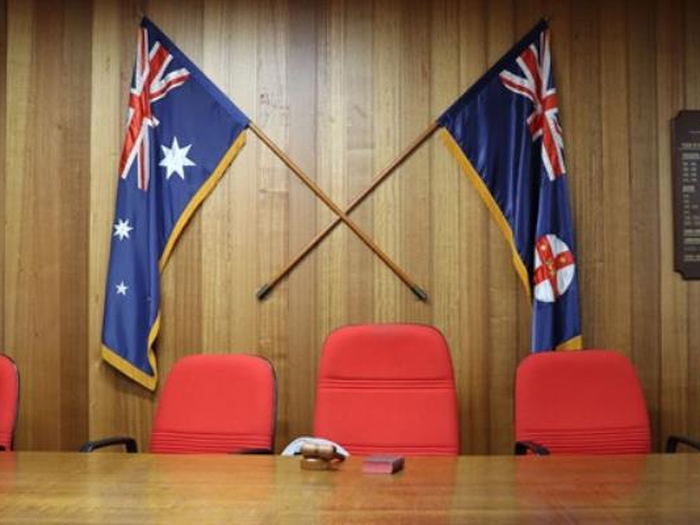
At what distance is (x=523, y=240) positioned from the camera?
3.34 metres

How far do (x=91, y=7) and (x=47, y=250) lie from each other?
1.18 m

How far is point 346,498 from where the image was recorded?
1.70 metres

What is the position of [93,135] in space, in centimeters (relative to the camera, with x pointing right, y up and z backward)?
(-122, 61, -346)

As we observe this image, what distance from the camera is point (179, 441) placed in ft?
9.20

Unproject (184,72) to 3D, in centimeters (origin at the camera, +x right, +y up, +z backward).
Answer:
(-78, 89, -340)

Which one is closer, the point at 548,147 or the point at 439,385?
the point at 439,385

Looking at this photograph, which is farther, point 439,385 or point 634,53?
point 634,53

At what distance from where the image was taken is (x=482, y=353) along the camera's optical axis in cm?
339

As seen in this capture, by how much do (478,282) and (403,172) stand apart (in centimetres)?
63

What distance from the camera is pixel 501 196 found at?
3.37 m

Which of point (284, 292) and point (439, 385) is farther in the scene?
point (284, 292)

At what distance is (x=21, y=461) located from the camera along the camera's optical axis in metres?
2.09

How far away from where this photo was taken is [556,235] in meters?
3.34

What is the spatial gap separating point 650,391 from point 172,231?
7.76 feet

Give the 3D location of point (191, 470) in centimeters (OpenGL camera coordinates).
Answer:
(-44, -57, -199)

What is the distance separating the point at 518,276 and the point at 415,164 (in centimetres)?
71

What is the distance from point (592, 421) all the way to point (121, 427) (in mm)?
2110

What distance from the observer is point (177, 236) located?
3.41 meters

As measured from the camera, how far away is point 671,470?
2.00 metres

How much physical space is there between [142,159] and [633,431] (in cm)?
243
